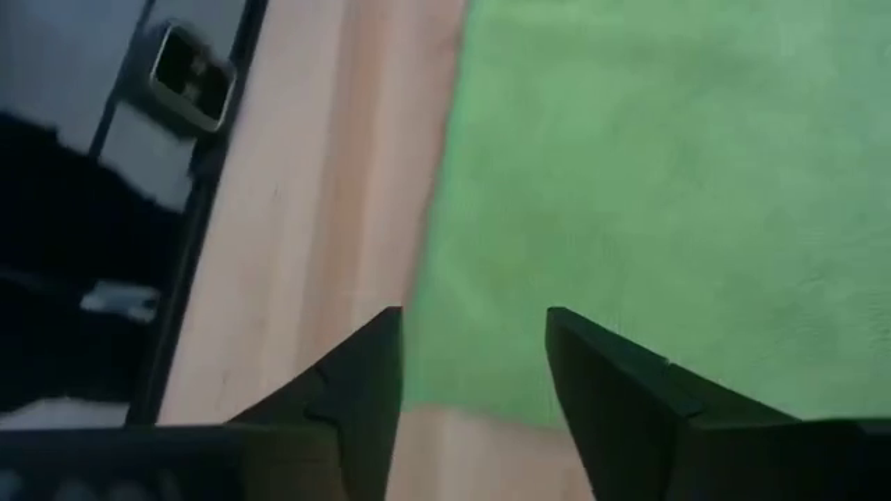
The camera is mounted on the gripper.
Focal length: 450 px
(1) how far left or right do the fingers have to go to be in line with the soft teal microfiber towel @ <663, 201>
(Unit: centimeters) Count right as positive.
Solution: 7.1
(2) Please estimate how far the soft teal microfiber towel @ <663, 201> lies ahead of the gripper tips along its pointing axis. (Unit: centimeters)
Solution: 6.8
